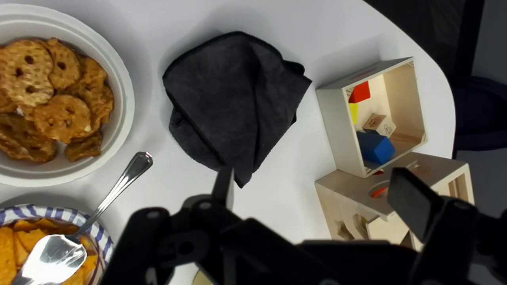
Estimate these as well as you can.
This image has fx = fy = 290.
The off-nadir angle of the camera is 24 deg.
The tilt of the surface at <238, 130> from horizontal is 11 deg.
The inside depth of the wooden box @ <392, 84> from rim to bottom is 2.3 inches.
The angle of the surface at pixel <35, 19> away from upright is 40 deg.
